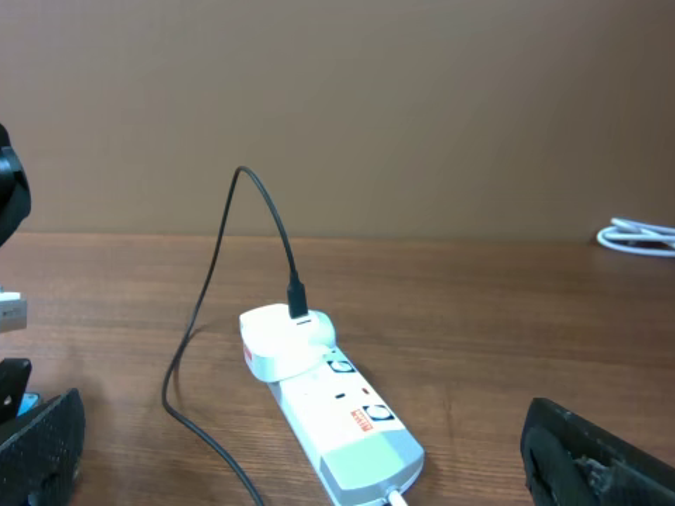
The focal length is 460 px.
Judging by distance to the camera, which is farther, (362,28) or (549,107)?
(549,107)

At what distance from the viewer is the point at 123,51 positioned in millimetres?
552

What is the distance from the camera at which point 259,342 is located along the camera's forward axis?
0.34 meters

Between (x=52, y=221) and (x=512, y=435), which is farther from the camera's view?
(x=52, y=221)

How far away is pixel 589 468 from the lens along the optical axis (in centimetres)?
7.7

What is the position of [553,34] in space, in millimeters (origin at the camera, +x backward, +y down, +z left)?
(-532, -248, -244)

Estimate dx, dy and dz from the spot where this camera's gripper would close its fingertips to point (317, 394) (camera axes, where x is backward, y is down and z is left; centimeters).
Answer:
(-23.4, 6.7, 0.8)

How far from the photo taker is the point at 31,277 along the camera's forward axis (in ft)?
1.75

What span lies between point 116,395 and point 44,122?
44.0 cm

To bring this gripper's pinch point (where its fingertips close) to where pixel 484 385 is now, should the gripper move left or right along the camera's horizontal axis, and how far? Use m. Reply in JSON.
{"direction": "right", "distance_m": 0.126}

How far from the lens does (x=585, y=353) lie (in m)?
0.42

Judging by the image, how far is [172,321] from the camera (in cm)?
45.6

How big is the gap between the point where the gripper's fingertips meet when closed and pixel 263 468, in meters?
0.24

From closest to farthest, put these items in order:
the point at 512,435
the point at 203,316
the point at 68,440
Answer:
the point at 68,440 < the point at 512,435 < the point at 203,316

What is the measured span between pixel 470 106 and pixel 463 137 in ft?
0.12

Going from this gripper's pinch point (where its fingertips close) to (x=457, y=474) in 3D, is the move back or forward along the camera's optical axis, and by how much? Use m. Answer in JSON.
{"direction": "forward", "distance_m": 0.208}

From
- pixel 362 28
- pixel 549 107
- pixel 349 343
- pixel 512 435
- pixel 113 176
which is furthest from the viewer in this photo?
pixel 113 176

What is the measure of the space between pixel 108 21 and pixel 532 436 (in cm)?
63.4

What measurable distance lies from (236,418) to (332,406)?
0.254 ft

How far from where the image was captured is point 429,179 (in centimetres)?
61.4

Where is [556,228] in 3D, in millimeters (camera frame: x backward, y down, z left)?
(-639, -33, -295)

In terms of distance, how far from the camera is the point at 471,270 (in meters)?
0.56

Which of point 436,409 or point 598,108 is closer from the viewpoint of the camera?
point 436,409

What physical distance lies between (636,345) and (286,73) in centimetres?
47.1

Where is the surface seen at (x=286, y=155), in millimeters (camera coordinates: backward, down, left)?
(-606, -130, 69)

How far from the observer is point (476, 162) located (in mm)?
602

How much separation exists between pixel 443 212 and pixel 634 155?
0.24 m
